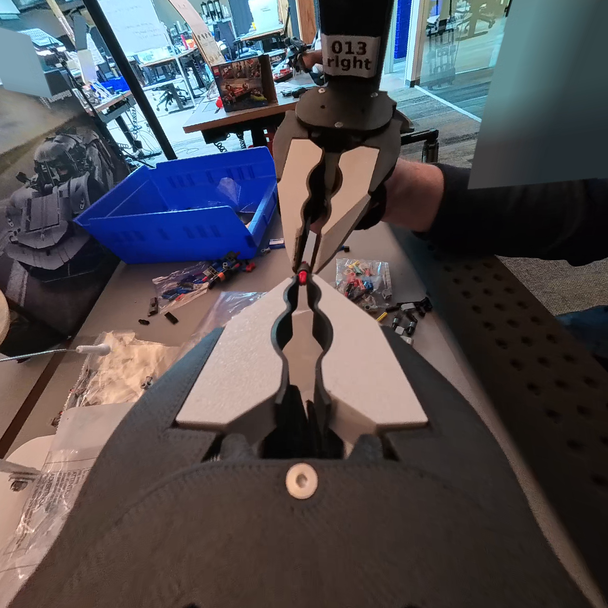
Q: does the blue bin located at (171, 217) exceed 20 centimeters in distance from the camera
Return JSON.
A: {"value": true}
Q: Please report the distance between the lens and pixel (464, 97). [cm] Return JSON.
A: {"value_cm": 281.1}
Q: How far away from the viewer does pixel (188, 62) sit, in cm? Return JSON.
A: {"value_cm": 450.5}
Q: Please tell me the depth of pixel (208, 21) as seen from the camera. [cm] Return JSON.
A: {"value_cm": 492.1}
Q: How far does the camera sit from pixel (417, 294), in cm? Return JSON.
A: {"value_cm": 32.3}
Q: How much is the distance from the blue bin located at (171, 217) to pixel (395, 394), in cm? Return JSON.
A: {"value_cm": 40.2}
